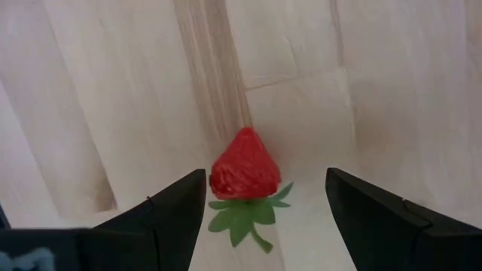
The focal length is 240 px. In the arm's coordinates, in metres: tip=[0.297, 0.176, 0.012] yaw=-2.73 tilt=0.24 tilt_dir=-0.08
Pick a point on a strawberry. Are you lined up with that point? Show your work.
Strawberry: at (244, 167)
Going straight down, the gripper lands at: (265, 178)
Offset right in the image ≈ -0.008 m
Offset up in the image ≈ 0.007 m
Image right, in the arm's axes = (cos(yaw), sin(yaw)) = (cos(-2.73), sin(-2.73)) = (-0.916, -0.400)
Image up, in the arm's axes = (-sin(yaw), cos(yaw)) = (0.400, -0.916)
Move = offset right × image right + offset up × image up = -0.008 × (-0.916, -0.400) + 0.007 × (0.400, -0.916) = (0.010, -0.003) m
Target = tip + move = (0.297, 0.176) + (0.010, -0.003) = (0.307, 0.173) m
Length of the move = √(0.010² + (-0.003)²) = 0.010 m
Lined up (within 0.02 m)? 0.010 < 0.02, so yes
